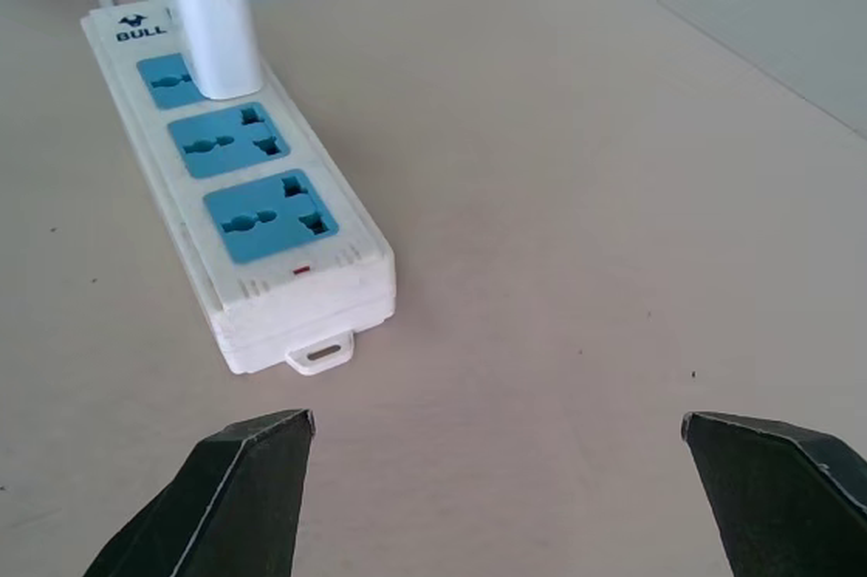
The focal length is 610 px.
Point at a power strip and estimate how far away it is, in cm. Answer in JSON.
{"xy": [250, 200], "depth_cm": 19.2}
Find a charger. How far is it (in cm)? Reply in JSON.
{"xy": [214, 42], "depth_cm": 20.5}
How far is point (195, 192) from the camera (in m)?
0.192
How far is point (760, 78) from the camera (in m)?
0.337
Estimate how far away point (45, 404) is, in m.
0.188
